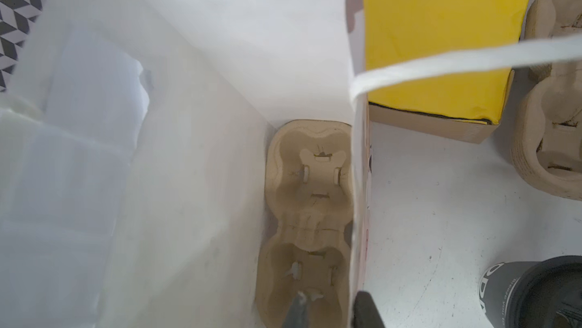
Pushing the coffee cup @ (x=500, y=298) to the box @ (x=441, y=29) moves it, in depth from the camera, farther
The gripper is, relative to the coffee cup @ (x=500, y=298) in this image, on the left.
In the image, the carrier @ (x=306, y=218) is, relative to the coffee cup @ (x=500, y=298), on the left.
